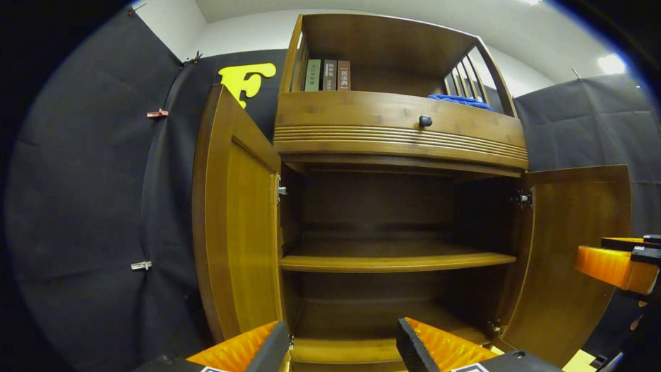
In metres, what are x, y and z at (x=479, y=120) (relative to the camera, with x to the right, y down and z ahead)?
(0.322, -0.177, 0.401)

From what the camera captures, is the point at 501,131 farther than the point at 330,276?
No

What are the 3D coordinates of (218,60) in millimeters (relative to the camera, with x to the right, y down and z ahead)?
(-561, -746, 877)

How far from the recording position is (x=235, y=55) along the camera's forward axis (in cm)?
89.7

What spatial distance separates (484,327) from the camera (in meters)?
0.404

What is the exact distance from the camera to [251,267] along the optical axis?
21.8cm

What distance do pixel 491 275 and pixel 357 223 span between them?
0.473 metres

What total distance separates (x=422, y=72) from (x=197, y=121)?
98.4 cm

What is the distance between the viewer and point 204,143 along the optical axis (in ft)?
0.405

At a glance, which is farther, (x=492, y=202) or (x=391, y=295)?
(x=391, y=295)

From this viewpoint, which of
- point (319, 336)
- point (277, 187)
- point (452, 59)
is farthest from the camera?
point (452, 59)

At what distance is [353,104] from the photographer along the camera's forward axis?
417 millimetres

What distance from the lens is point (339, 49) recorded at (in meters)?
0.717

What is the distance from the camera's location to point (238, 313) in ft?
0.498

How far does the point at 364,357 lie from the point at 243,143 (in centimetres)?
56.5

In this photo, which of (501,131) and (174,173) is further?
(174,173)

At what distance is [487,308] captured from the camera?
1.392 feet

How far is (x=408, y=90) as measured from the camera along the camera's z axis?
2.712 ft

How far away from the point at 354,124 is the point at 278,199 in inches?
8.17

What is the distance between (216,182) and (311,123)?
0.306 m

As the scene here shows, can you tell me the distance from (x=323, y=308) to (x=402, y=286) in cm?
31.3

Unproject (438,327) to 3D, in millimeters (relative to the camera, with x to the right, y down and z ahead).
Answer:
(326, 465, 490)

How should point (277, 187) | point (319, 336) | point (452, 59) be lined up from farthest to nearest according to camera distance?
1. point (452, 59)
2. point (319, 336)
3. point (277, 187)
